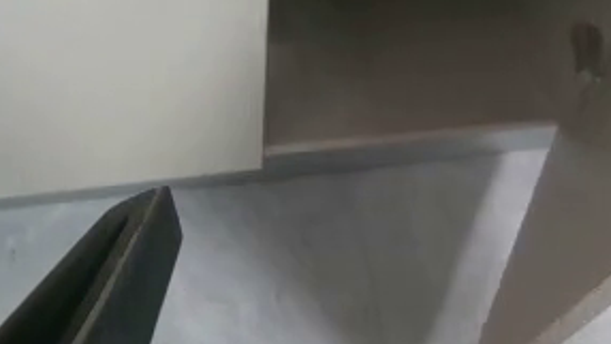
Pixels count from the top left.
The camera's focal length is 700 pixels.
Question: Quick one: the point at column 223, row 80 nearer the lens than the point at column 88, row 13? Return a boolean.
Answer: False

Question: When you look at this photo, can you tell me which of the two, the point at column 7, row 105 or the point at column 193, row 146, is positioned farther away from the camera that took it? Use a full sentence.
Answer: Checking the point at column 7, row 105 against the point at column 193, row 146, the farther from the camera turns out to be the point at column 193, row 146.

Question: Is the point at column 302, row 306 or the point at column 92, row 90 the nearer one? Use a full sentence.
Answer: Of the point at column 302, row 306 and the point at column 92, row 90, the one in front from the camera's view is the point at column 92, row 90.

Question: Looking at this photo, what's the depth of the point at column 426, row 336 (cm)? Use a full sentence.
Answer: From the viewpoint of this photo, the point at column 426, row 336 is 83.1 centimetres away.

Question: The point at column 193, row 146 and the point at column 426, row 336: distance (cm)? Use a full sentence.
Answer: The estimated distance from the point at column 426, row 336 to the point at column 193, row 146 is 35.5 centimetres.

Question: Estimate the real-world distance between the point at column 223, row 80 and the point at column 302, row 306. In cm, please. Use a full sentence.
Answer: Between the point at column 223, row 80 and the point at column 302, row 306, the distance is 31.3 centimetres.

Question: Please determine how far apart the point at column 7, row 105 and the point at column 88, row 13 are. In cm, please. Use a full sentence.
Answer: Taking depth into account, the point at column 7, row 105 and the point at column 88, row 13 are 13.1 centimetres apart.

